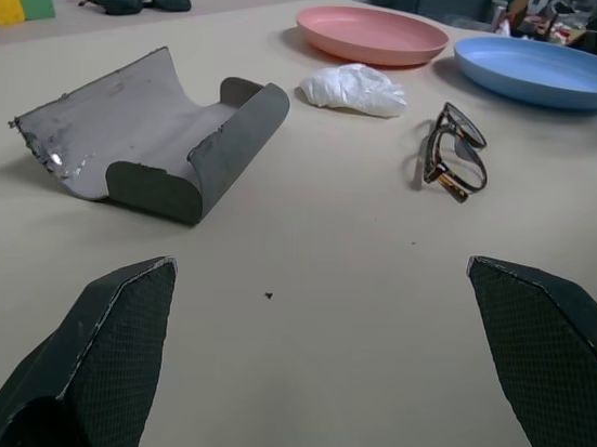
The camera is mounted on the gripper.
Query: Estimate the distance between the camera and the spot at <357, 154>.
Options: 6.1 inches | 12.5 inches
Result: 12.5 inches
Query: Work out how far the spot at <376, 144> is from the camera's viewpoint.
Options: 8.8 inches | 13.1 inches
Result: 13.1 inches
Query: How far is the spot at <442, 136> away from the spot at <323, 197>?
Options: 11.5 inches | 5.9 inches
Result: 5.9 inches
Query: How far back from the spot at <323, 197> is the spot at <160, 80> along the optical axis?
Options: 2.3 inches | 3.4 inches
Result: 2.3 inches
